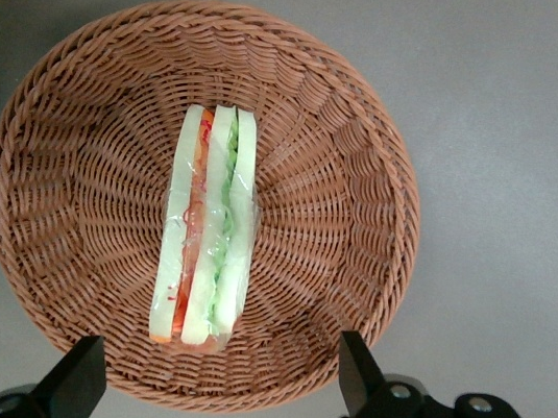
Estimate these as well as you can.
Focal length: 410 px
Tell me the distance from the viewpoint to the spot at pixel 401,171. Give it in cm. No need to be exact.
approx. 25 centimeters
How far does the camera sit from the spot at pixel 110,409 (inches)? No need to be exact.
approx. 15 inches
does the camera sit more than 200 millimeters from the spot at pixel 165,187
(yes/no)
yes
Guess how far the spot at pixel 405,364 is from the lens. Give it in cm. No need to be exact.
approx. 36 centimeters
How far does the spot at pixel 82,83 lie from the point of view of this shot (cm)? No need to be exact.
approx. 26 centimeters
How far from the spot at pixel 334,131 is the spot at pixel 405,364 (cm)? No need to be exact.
approx. 22 centimeters
